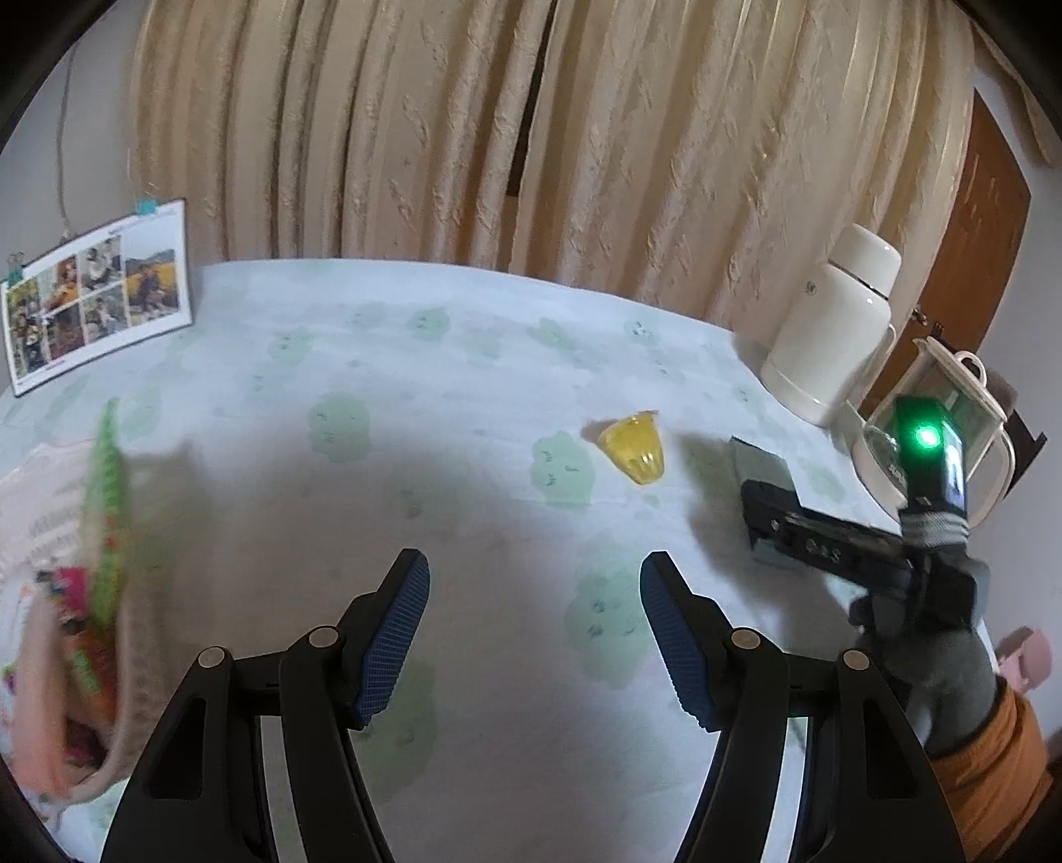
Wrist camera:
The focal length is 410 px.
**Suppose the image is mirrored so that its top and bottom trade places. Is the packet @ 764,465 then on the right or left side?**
Right.

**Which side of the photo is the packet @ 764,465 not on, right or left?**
Left.

